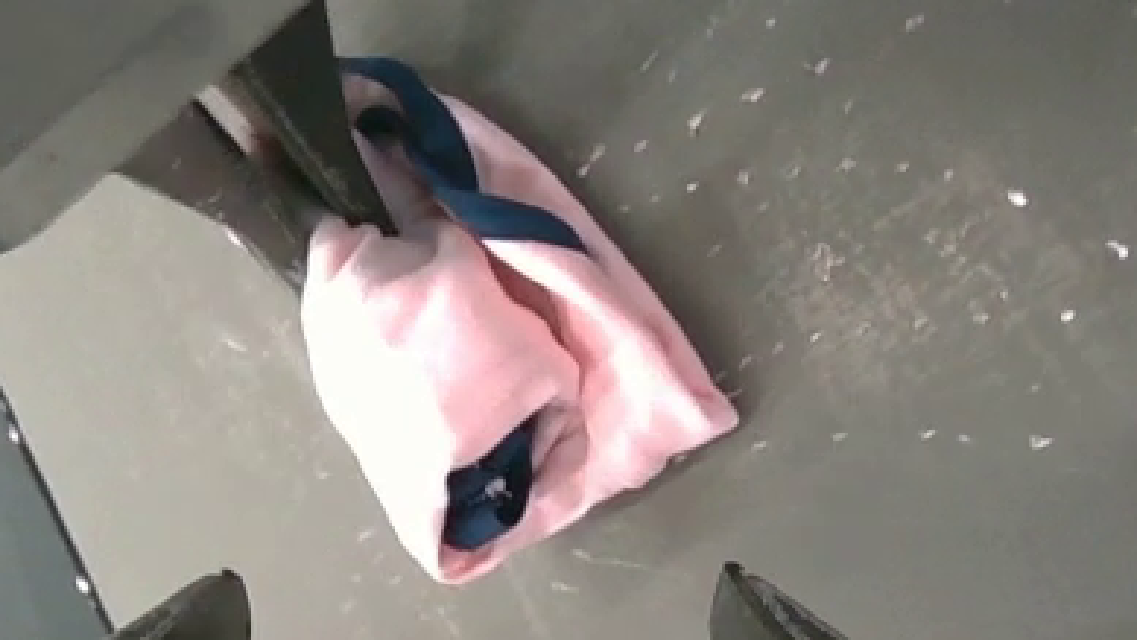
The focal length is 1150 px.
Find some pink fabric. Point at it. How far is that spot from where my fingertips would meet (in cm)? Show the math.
Where the fingertips would meet: pixel (479, 598), depth ≈ 14.9 cm
Pink fabric: pixel (445, 337), depth ≈ 19.4 cm
Forward = object depth - fingertip depth = 19.4 - 14.9 = 4.5 cm
Right of the fingertips ≈ -0.7 cm
Down from the fingertips ≈ -3.8 cm
Distance = sqrt(forward^2 + right^2 + down^2) = sqrt(4.5^2 + (-0.7)^2 + (-3.8)^2) = 5.9 cm
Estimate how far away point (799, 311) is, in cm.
19.0
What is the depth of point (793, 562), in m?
0.199
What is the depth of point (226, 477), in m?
0.294
